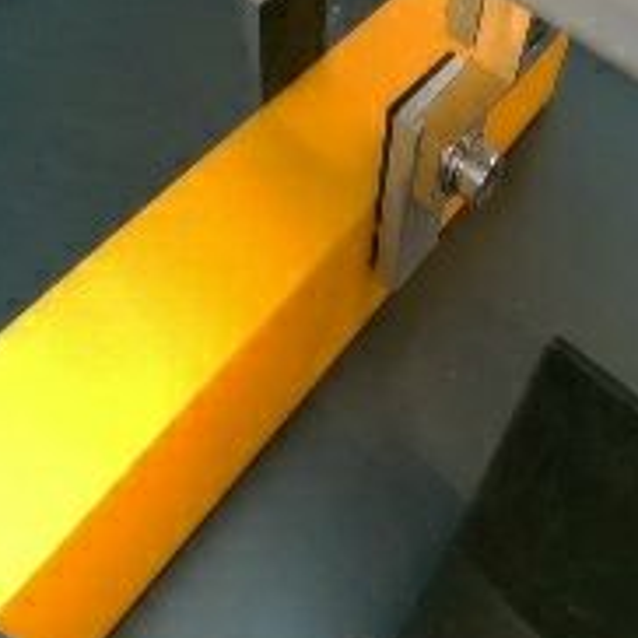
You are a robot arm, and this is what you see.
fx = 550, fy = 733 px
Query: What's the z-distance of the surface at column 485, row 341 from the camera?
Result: 15 cm
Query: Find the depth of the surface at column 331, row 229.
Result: 12 cm
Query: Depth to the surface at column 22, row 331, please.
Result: 10 cm
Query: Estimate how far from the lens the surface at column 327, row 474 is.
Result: 14 cm
